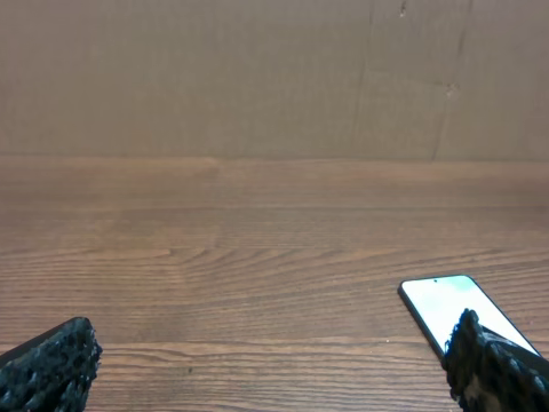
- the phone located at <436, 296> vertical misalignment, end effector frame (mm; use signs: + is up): -151
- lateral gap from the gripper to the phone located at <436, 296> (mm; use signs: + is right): 144
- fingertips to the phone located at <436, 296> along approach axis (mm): 198
